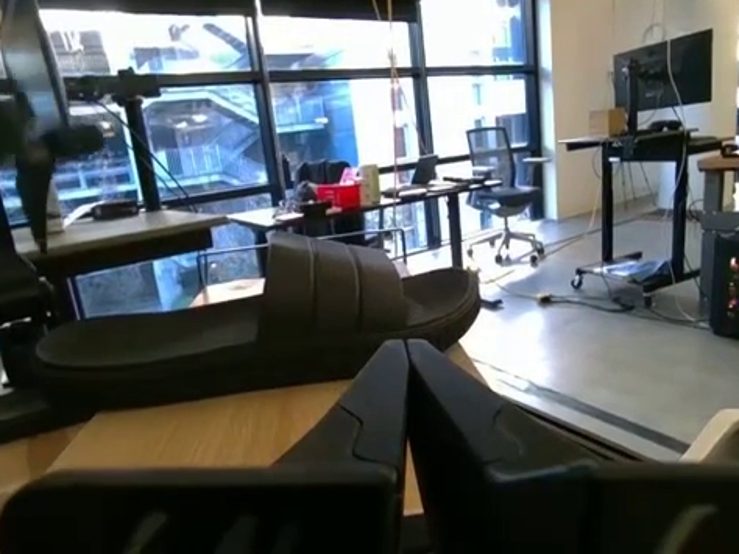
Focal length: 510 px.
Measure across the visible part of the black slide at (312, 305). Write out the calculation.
Real size ≈ 24.6 cm
Endpoints: (41, 342), (477, 283)
Apparent size = √((477 − 41)² + (342 − 283)²) = 440 px
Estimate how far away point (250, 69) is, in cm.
350.5
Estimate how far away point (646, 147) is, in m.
2.91
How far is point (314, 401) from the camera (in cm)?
25.5
